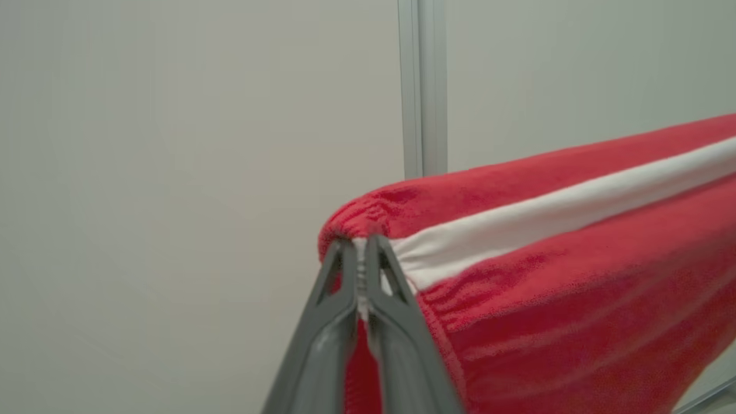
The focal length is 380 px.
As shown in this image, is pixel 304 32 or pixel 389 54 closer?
pixel 304 32

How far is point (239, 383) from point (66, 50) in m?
0.333

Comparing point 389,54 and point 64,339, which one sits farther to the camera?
point 389,54

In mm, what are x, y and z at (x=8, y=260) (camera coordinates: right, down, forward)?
(-282, 42, 292)

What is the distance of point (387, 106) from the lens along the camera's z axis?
16.25 inches

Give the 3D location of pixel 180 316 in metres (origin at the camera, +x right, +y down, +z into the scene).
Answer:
(-0.172, 0.101, 0.355)

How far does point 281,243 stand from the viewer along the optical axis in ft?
1.260

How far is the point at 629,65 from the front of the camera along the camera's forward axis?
572mm

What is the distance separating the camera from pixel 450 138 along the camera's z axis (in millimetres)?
462

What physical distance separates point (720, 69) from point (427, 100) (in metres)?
0.609

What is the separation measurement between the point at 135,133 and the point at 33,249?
0.121 m

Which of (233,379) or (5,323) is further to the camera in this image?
(233,379)

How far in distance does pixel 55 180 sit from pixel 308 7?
0.263m

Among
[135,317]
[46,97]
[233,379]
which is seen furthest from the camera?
[233,379]

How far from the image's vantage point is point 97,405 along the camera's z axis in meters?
0.335

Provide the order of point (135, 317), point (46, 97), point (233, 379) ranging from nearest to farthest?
point (46, 97) → point (135, 317) → point (233, 379)

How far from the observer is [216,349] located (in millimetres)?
373

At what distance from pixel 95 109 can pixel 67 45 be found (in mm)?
53

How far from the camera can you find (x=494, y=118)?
0.483m

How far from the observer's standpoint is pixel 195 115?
0.334 m

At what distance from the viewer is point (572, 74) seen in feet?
1.724

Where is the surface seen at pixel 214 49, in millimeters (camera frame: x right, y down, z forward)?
(-135, -139, 332)

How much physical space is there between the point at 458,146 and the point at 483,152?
1.43 inches
